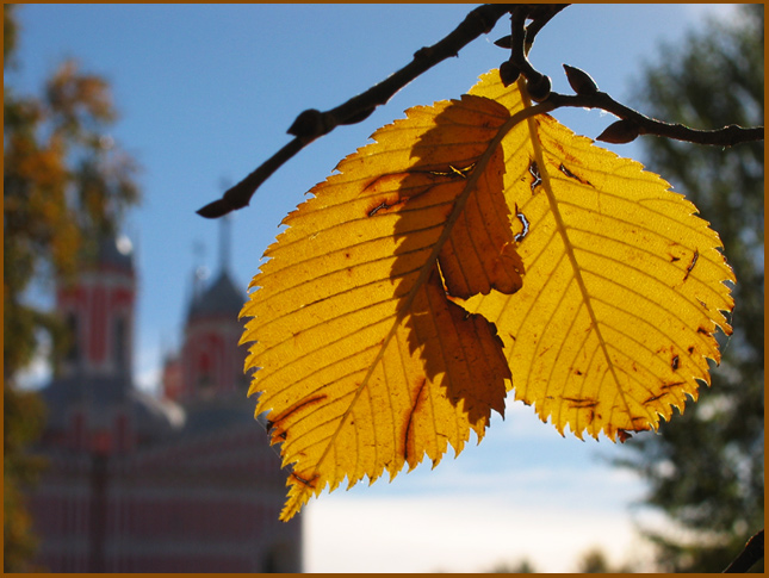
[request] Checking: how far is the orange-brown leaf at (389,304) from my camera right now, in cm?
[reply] The orange-brown leaf at (389,304) appears at a camera distance of 24.0 centimetres.
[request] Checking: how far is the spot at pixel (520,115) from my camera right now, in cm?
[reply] The spot at pixel (520,115) appears at a camera distance of 23.9 centimetres.
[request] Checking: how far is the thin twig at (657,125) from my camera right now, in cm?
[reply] The thin twig at (657,125) appears at a camera distance of 22.7 centimetres.
